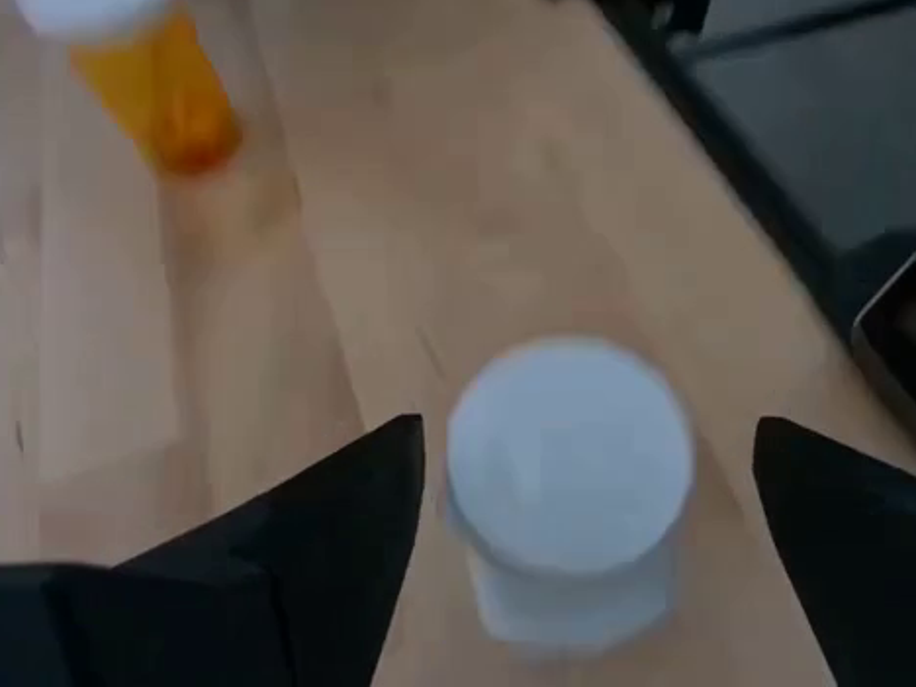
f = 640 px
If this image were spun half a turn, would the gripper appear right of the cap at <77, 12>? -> No.
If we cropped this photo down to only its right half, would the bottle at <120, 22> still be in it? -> No.
